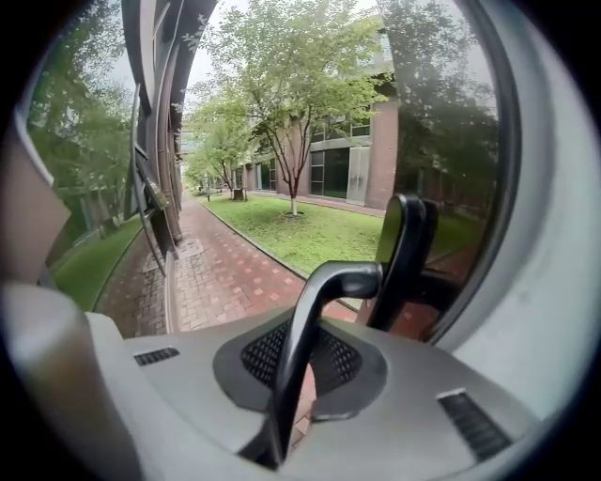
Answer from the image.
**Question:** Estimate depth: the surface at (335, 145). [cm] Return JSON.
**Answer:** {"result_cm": 571.9}

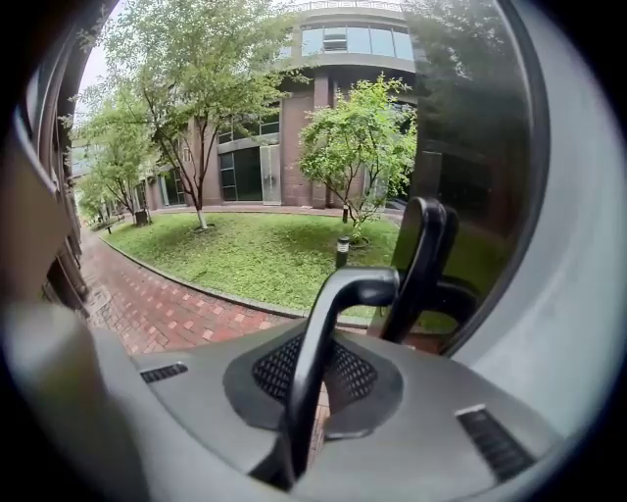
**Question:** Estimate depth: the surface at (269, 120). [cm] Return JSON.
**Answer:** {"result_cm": 460.8}

